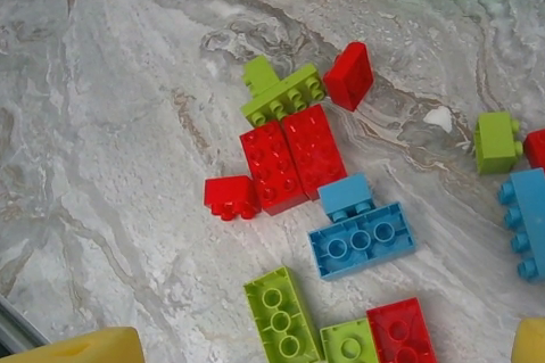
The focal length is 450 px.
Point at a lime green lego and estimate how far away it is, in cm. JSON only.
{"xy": [289, 336], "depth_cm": 27.4}
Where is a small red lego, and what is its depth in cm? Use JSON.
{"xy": [349, 79], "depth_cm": 30.9}
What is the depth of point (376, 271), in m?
0.298
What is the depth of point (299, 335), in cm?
28.3
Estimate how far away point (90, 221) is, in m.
0.364
